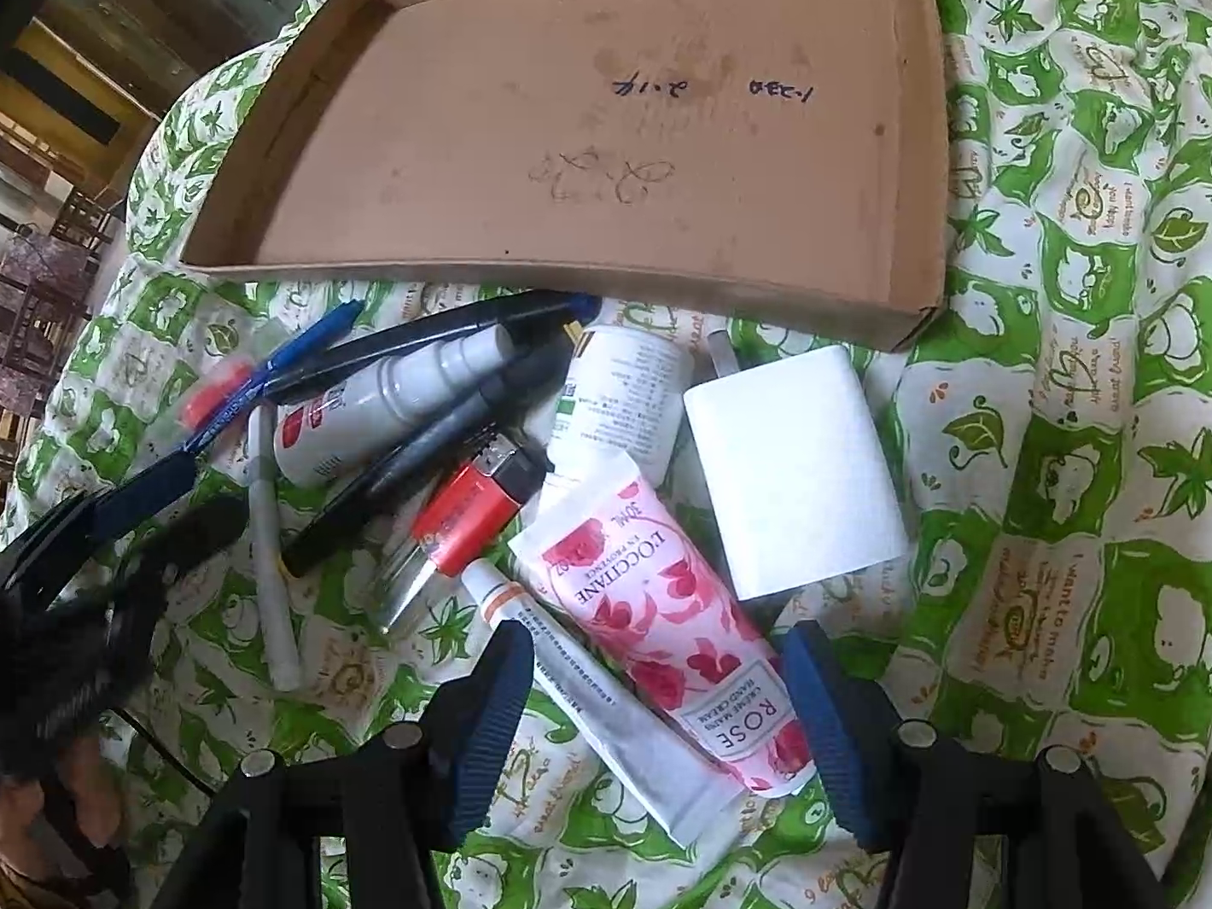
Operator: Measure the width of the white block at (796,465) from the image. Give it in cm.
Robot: About 4.4 cm
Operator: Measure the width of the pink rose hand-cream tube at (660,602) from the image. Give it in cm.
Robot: About 3.4 cm
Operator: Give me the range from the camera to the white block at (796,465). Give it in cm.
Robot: About 12.6 cm
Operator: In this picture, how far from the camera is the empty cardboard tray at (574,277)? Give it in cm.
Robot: About 13.6 cm
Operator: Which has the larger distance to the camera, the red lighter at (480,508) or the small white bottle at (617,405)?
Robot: The red lighter
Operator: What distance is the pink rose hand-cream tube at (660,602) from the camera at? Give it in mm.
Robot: About 125 mm
